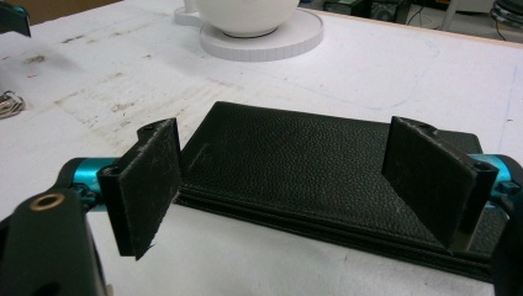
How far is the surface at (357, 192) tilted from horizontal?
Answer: About 3 degrees
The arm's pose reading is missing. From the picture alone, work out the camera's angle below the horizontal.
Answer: About 43 degrees
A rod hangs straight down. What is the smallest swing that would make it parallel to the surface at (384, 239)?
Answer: About 12 degrees
